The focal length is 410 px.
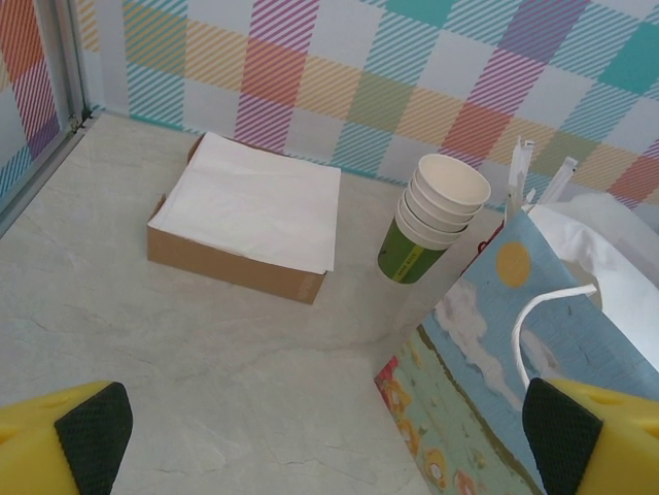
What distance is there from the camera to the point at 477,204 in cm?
43.6

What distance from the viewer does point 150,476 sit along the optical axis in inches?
13.17

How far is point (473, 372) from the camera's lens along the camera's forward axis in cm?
30.3

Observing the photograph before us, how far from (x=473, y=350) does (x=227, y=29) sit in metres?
0.538

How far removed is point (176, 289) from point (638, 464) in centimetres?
45.4

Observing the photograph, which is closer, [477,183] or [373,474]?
[373,474]

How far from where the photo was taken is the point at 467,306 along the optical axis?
1.007ft

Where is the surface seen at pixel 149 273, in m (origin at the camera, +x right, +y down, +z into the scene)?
(-0.200, 0.029, 0.464)

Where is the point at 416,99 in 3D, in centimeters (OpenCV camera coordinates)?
(14.9, -23.9, 64.7)

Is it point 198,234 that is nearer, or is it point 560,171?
point 198,234

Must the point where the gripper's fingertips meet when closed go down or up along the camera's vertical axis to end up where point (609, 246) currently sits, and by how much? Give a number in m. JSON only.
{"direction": "up", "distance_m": 0.036}

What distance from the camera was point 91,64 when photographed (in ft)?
2.015

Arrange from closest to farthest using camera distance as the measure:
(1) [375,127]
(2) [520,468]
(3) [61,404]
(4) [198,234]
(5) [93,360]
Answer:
(3) [61,404]
(2) [520,468]
(5) [93,360]
(4) [198,234]
(1) [375,127]

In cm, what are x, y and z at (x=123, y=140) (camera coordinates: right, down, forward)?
(-30.2, -16.2, 60.4)

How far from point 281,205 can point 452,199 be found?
0.682 ft

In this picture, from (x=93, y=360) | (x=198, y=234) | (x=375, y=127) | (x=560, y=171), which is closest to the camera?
(x=93, y=360)

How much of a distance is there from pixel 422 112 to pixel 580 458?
2.147ft

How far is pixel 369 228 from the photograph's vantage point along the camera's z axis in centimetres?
62.6

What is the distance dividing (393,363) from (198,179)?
0.318 meters

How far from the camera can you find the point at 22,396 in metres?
0.347

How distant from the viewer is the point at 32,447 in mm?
63

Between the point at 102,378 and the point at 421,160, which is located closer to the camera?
the point at 102,378

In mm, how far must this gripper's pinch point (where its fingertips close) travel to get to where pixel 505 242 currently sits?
221

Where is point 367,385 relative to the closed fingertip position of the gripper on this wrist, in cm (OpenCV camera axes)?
(4.7, 11.6, 35.4)

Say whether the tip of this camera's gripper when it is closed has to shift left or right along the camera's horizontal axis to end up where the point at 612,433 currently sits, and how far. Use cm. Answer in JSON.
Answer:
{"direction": "right", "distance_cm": 4.7}

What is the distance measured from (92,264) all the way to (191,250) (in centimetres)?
11.3

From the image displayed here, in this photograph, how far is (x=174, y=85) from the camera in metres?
0.635
